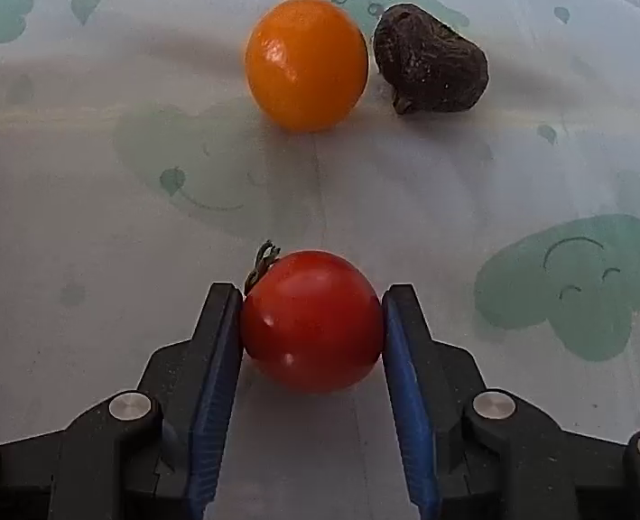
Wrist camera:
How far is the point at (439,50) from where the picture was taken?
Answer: The camera is 14.9 cm from the point at (439,50).
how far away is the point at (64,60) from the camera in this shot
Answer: 16.6 cm.
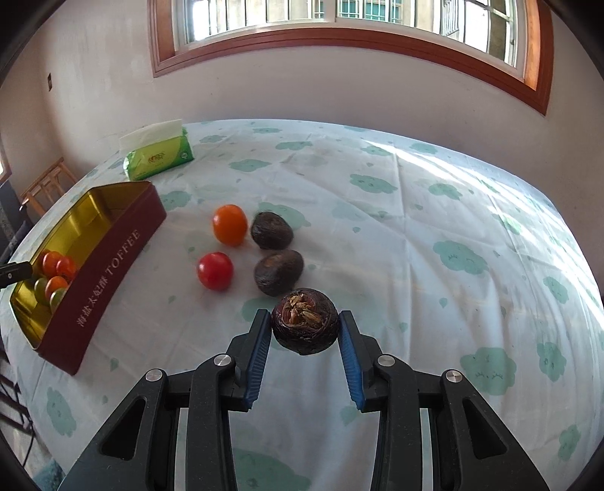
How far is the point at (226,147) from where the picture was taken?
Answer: The camera is 39.8 cm from the point at (226,147).
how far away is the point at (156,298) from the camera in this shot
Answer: 17.8 cm.
